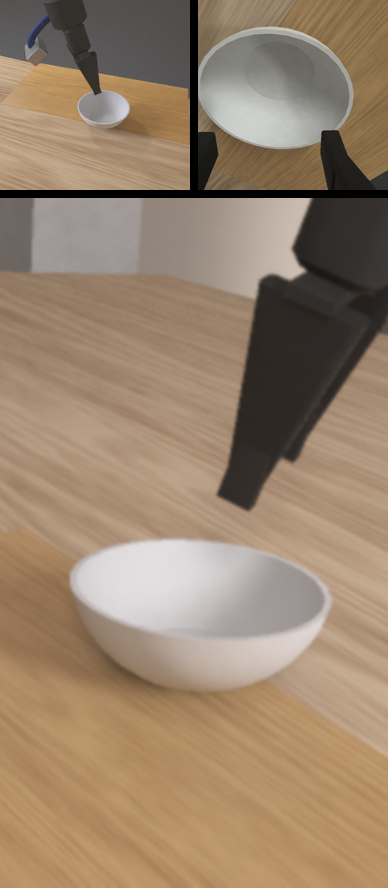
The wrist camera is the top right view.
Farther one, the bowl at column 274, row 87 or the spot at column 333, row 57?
the bowl at column 274, row 87
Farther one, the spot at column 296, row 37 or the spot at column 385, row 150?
the spot at column 385, row 150
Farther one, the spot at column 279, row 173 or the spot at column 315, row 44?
the spot at column 279, row 173
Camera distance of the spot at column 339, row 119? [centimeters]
19.9 centimetres
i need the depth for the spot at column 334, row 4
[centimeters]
17.6 centimetres
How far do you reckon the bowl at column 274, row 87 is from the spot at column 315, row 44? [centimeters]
8.5 centimetres
